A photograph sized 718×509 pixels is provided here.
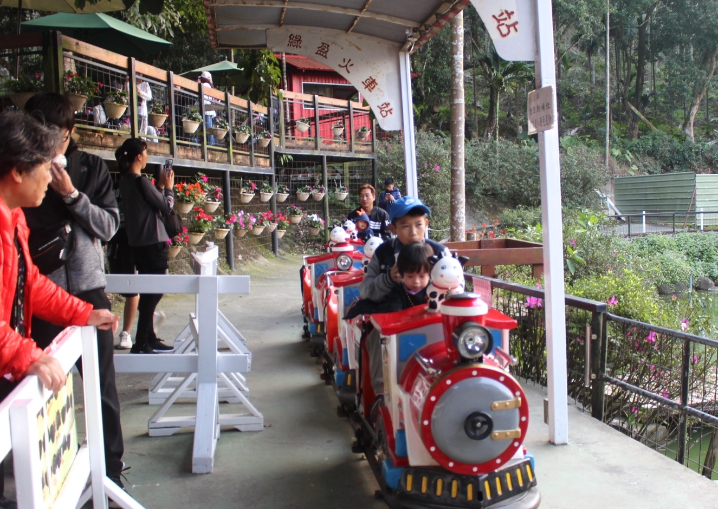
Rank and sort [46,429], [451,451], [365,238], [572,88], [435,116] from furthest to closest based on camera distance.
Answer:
[572,88] > [435,116] > [365,238] > [451,451] > [46,429]

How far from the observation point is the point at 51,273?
120 inches

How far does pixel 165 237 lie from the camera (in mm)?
5456

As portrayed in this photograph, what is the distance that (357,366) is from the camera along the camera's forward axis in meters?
4.14

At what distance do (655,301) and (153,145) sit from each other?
7259 millimetres

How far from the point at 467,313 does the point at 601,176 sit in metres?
25.6

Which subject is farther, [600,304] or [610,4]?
[610,4]

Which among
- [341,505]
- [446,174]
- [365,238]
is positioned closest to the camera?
[341,505]

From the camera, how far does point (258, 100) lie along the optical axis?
20.6ft

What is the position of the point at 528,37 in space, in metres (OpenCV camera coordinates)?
(1.08, -1.38, 4.09)

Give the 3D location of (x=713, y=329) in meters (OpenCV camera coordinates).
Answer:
(4.70, 0.99, 8.68)

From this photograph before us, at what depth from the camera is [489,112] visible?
31635 millimetres

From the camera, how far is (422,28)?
20.5ft

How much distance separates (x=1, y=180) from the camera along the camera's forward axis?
1851 mm

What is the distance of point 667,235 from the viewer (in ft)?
69.6

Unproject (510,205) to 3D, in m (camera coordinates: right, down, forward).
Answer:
(6.11, -1.98, 25.97)

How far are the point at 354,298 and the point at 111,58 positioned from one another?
5.51m

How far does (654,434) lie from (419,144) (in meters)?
18.1

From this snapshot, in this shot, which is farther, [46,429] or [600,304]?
[600,304]

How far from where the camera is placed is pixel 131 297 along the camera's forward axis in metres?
5.74

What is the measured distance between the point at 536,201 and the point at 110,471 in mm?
23893

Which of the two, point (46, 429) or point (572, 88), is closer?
point (46, 429)

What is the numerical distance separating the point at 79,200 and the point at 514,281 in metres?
5.95
